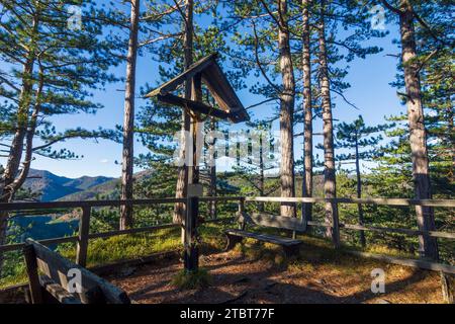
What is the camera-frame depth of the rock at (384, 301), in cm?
394.9
